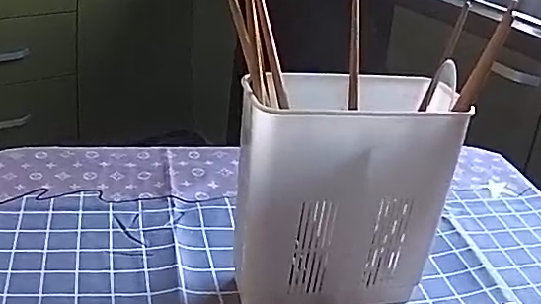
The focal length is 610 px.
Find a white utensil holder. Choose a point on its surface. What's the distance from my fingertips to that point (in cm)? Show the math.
Where the fingertips would meet: pixel (226, 300), depth ≈ 13.1 cm
White utensil holder: pixel (339, 192), depth ≈ 37.4 cm
Ahead = object depth - fingertip depth = 37.4 - 13.1 = 24.3 cm
Right of the fingertips ≈ 7.0 cm
Down from the fingertips ≈ -0.3 cm
Straight-line distance = √(ahead² + right² + down²) = √(24.3² + 7.0² + (-0.3)²) = 25.3 cm
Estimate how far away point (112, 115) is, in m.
2.05
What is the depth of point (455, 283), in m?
0.46
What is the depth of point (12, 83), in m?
1.81
